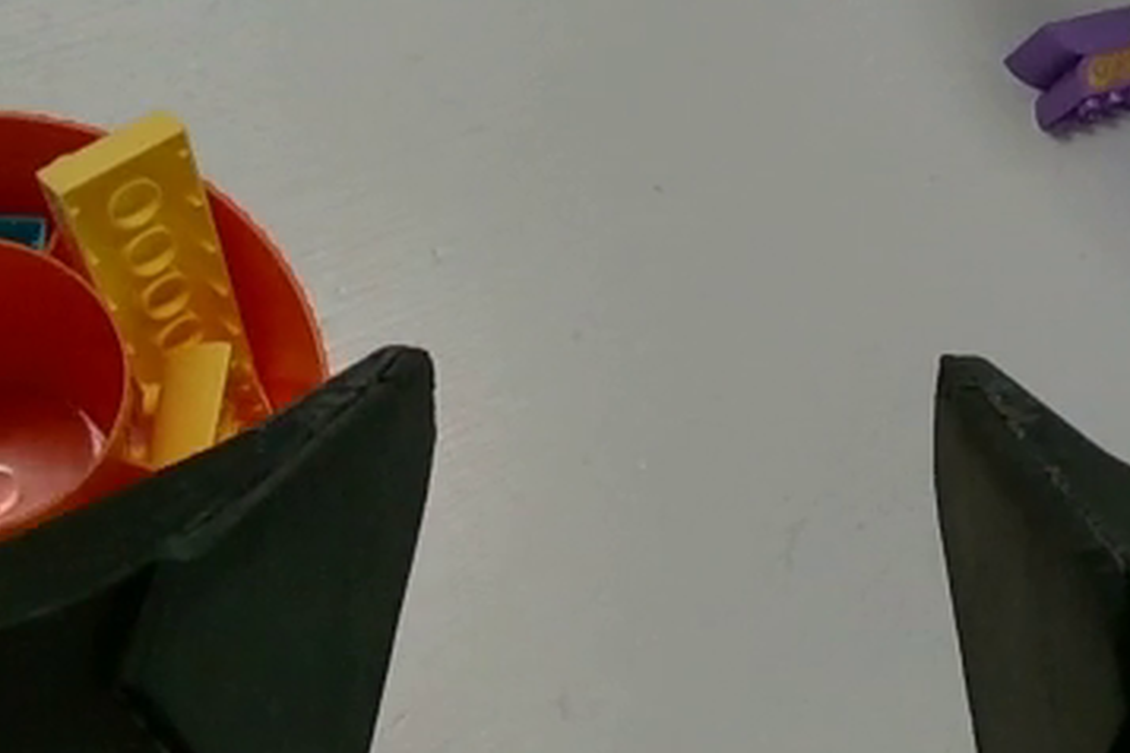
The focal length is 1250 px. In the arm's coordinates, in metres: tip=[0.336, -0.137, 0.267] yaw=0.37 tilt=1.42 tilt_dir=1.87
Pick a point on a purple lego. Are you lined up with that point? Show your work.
Purple lego: at (1096, 74)
Going straight down, the gripper lands at: (339, 699)
Gap right in the image ≈ 0.281 m
Gap up in the image ≈ 0.280 m
Image right, in the arm's axes = (cos(yaw), sin(yaw)) = (cos(0.37), sin(0.37)) = (0.932, 0.362)
Image up, in the arm's axes = (-sin(yaw), cos(yaw)) = (-0.362, 0.932)
Move = gap right × image right + gap up × image up = 0.281 × (0.932, 0.362) + 0.280 × (-0.362, 0.932) = (0.161, 0.363) m
Goal = tip + move = (0.336, -0.137) + (0.161, 0.363) = (0.497, 0.226) m
Length of the move = √(0.161² + 0.363²) = 0.397 m
Lined up (within 0.02 m)? 0.397 ≥ 0.02, so no
